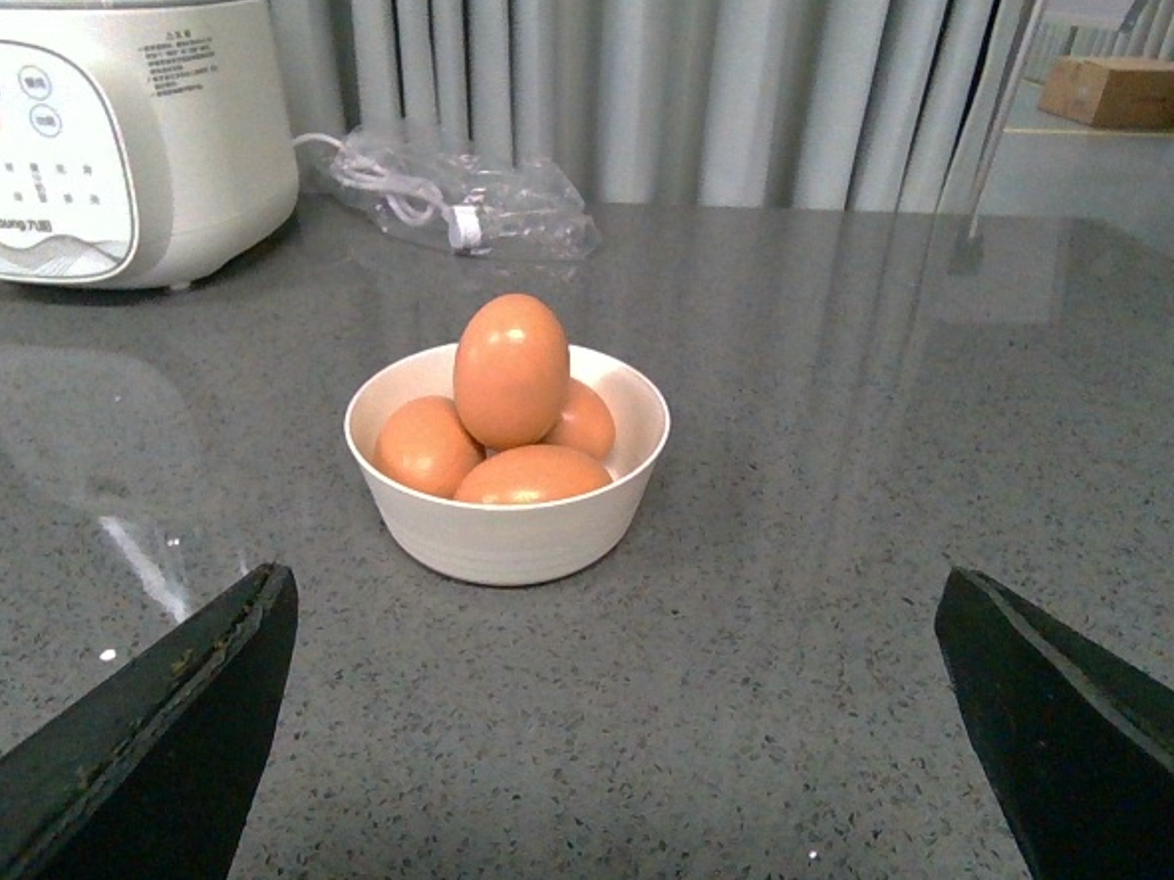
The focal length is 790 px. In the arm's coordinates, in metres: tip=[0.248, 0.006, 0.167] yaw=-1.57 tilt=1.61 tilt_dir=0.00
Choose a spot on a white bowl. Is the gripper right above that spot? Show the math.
White bowl: at (535, 543)
Spot straight below the gripper: below the picture
Offset right in the picture ≈ -0.012 m
Offset up in the picture ≈ 0.131 m
Picture right, in the arm's axes = (cos(yaw), sin(yaw)) = (cos(-1.57), sin(-1.57)) = (0.001, -1.000)
Picture up, in the arm's axes = (-sin(yaw), cos(yaw)) = (1.000, 0.001)
Move = offset right · picture right + offset up · picture up = -0.012 · (0.001, -1.000) + 0.131 · (1.000, 0.001) = (0.131, 0.012) m
Goal = tip + move = (0.248, 0.006) + (0.131, 0.012) = (0.379, 0.018) m
Length of the move = √(0.131² + 0.012²) = 0.132 m
Lined up (within 0.02 m)? 0.132 ≥ 0.02, so no
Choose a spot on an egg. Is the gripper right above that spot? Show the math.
Egg: at (513, 348)
Spot straight below the gripper: below the picture
Offset right in the picture ≈ -0.018 m
Offset up in the picture ≈ 0.176 m
Picture right, in the arm's axes = (cos(yaw), sin(yaw)) = (cos(-1.57), sin(-1.57)) = (0.001, -1.000)
Picture up, in the arm's axes = (-sin(yaw), cos(yaw)) = (1.000, 0.001)
Move = offset right · picture right + offset up · picture up = -0.018 · (0.001, -1.000) + 0.176 · (1.000, 0.001) = (0.176, 0.018) m
Goal = tip + move = (0.248, 0.006) + (0.176, 0.018) = (0.424, 0.024) m
Length of the move = √(0.176² + 0.018²) = 0.177 m
Lined up (within 0.02 m)? 0.177 ≥ 0.02, so no
